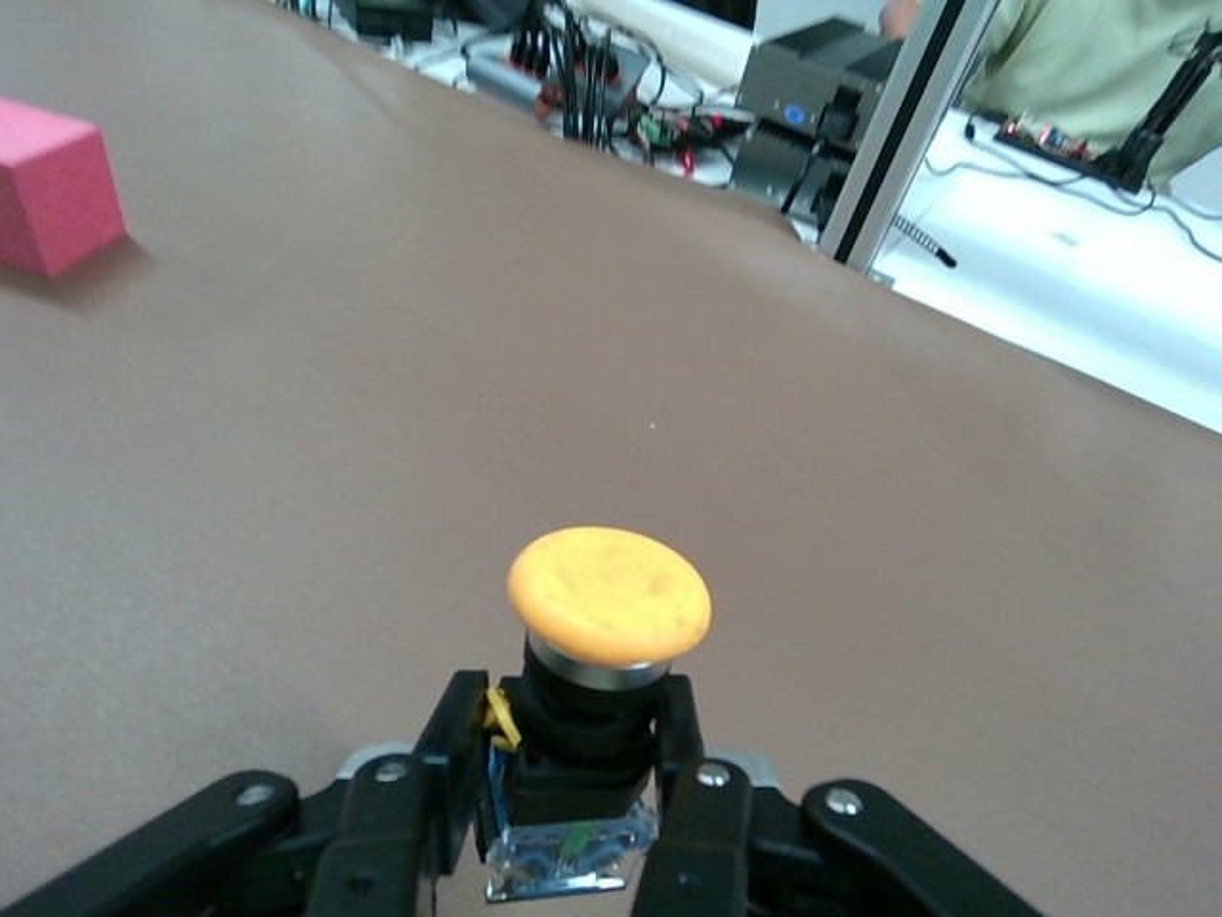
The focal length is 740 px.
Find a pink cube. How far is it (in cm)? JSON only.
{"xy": [62, 211], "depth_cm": 36.9}
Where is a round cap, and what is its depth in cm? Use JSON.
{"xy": [617, 600], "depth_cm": 13.4}
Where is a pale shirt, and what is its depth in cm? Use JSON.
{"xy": [1079, 65], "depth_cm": 119.1}
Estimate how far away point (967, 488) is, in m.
0.408
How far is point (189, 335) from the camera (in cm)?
36.9
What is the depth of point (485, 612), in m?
0.288
